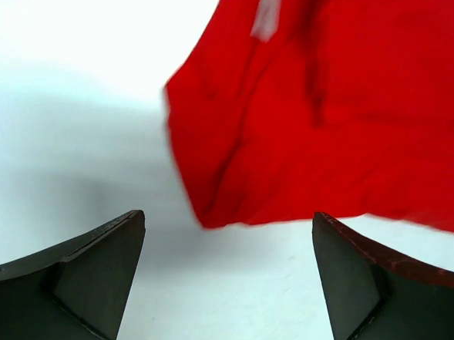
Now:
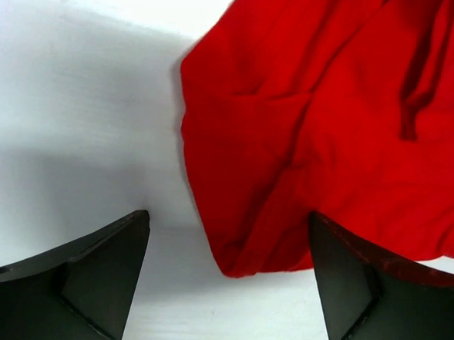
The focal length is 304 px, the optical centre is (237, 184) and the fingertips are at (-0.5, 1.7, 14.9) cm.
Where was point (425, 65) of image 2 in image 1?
[317, 73]
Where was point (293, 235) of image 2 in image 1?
[249, 199]
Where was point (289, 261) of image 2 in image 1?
[248, 219]
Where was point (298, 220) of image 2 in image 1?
[249, 187]
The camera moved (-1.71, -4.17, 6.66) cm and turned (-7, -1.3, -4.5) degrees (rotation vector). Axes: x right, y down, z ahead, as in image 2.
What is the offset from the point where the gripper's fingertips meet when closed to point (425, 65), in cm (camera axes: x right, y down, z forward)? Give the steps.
Match in image 1: (317, 73)
Lens distortion: small
Without the rotation = (317, 73) rotated by (7, 1.3, 4.5) degrees = (339, 35)
Shift in x = 339 - 425 = -86 px
Pixels from centre = 339 - 237 = 102 px
Depth = (focal length × move right - pixels from centre × move ahead) / shift = (304 × (-1.71) - 102 × 6.66) / (-86) = (-519.84 - 679.32) / (-86) = -1199.16 / (-86) = 13.9 cm
Right of the camera ≈ 8.7 cm
Down from the camera ≈ -5.6 cm
From the fingertips = (right, down, depth) - fingertips = (8.7, -5.6, 13.9) - (-0.5, 1.7, 14.9) = (9.2, -7.3, -1.0) cm
Between the fingers? no
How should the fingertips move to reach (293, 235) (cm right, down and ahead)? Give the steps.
Match in image 1: (249, 199)
Lens distortion: small
Without the rotation = (249, 199) rotated by (7, 1.3, 4.5) degrees = (256, 163)
Shift in y = 163 - 235 = -72 px
Pixels from centre = 163 - 184 = -21 px
Depth = (focal length × move down - pixels from centre × move ahead) / shift = (304 × (-4.17) - (-21) × 6.66) / (-72) = (-1267.68 - (-139.86)) / (-72) = -1127.82 / (-72) = 15.7 cm
Right of the camera = (x - centre x) × depth / focal length = (293 - 237) × 15.7 / 304 = 2.9 cm
Down from the camera = (y - centre y) × depth / focal length = (235 - 184) × 15.7 / 304 = 2.6 cm
From the fingertips = (right, down, depth) - fingertips = (2.9, 2.6, 15.7) - (-0.5, 1.7, 14.9) = (3.4, 0.9, 0.8) cm
Between the fingers? maybe
